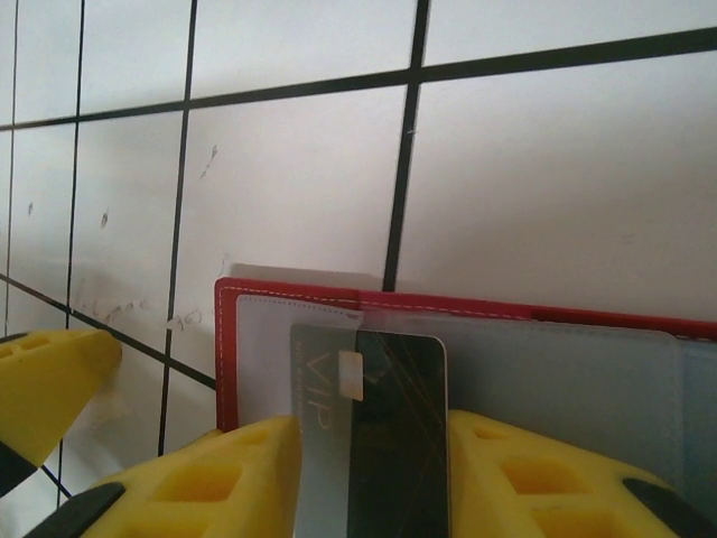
sideways move needed to align with the red card holder seen at <583, 359>? In mm, please.
Answer: About 41 millimetres to the right, I think.
how far r the fingers from the black credit card seen at <398, 416>
In mm, please.
Answer: Close to 10 millimetres.
As viewed from the wrist camera, by how much is the red card holder seen at <583, 359> above or below the gripper's line? In mm, please.
Answer: 20 millimetres up in the tool frame.
